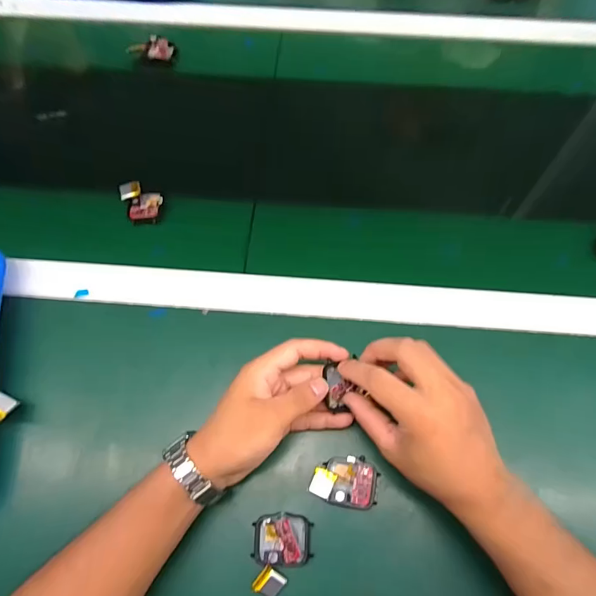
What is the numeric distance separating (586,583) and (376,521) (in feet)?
0.47

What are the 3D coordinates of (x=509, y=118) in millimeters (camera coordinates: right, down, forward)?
(564, -470, 1086)

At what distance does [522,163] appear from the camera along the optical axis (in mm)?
1108

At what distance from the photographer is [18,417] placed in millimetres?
363

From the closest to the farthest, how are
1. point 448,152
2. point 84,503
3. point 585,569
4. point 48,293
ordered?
point 585,569
point 84,503
point 48,293
point 448,152

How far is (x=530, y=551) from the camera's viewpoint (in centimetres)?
24.1

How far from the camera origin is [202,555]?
0.31m

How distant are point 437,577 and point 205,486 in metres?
0.20

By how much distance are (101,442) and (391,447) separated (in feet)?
0.84

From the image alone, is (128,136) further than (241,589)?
Yes

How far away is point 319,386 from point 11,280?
0.33 m

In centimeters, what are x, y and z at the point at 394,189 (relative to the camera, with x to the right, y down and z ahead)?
(31.9, -34.7, 134.0)

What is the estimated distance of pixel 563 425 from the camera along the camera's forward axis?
1.114 ft

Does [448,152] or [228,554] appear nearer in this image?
[228,554]

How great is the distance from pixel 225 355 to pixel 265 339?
42 mm

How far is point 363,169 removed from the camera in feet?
4.38

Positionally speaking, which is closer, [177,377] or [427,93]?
[177,377]

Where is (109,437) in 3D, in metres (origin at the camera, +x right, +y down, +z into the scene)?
(-0.169, 0.127, 0.353)

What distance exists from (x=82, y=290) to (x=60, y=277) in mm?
31

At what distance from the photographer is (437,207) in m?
1.30

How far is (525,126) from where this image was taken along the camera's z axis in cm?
106.8

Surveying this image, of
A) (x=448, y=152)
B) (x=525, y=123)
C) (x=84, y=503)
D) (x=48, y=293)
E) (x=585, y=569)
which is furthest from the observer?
(x=448, y=152)

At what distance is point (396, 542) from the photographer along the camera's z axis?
30.4 cm
